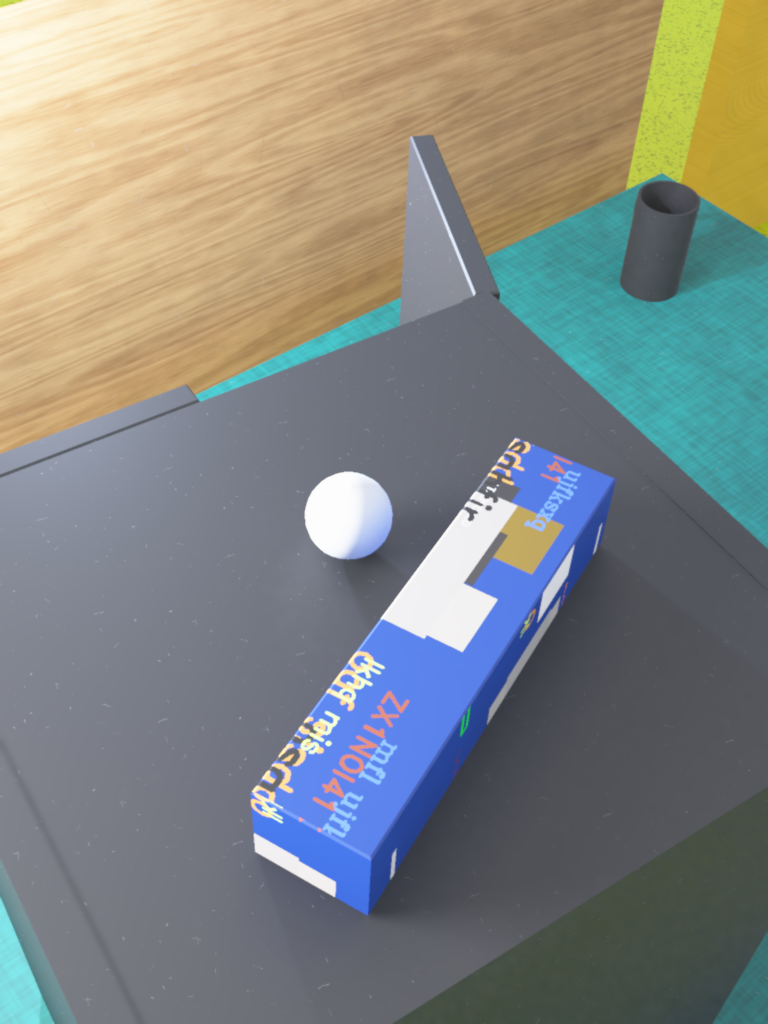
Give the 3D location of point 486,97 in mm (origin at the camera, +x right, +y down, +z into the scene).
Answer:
(114, -460, 1406)

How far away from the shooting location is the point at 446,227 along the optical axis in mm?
689

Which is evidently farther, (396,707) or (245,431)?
(245,431)

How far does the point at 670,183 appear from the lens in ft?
4.570

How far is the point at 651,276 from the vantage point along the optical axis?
4.622ft

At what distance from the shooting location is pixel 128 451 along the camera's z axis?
0.564 meters

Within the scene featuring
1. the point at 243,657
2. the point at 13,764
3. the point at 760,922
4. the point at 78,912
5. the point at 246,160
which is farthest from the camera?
the point at 246,160

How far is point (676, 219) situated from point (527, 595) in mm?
987

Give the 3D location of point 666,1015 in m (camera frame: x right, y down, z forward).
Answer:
(0.142, 0.253, 0.638)

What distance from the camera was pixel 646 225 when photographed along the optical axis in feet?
4.495

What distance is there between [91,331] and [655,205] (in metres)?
0.636

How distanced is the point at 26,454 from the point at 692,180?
2.326 metres

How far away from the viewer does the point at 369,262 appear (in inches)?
57.02

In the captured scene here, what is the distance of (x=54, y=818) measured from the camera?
44.1 centimetres

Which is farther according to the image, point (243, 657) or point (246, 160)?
point (246, 160)

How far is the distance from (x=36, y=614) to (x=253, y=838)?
133mm

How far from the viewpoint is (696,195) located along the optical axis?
1377 millimetres

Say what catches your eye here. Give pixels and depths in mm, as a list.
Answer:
- ball [348, 515]: 500 mm
